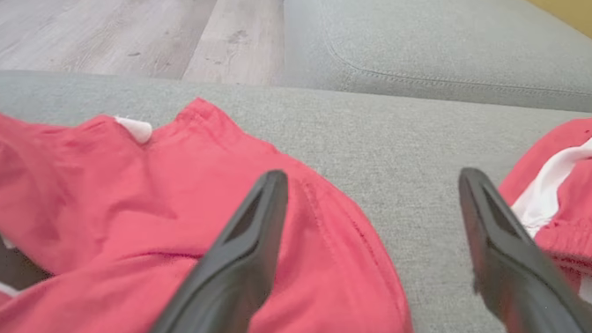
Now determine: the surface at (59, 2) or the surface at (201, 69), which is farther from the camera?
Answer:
the surface at (59, 2)
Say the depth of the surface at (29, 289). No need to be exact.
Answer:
0.15 metres
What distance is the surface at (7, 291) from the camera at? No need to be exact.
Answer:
0.15 metres
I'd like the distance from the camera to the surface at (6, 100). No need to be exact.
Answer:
0.33 metres
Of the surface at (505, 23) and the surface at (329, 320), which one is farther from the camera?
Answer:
the surface at (505, 23)
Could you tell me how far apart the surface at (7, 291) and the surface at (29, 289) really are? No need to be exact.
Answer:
0.01 metres
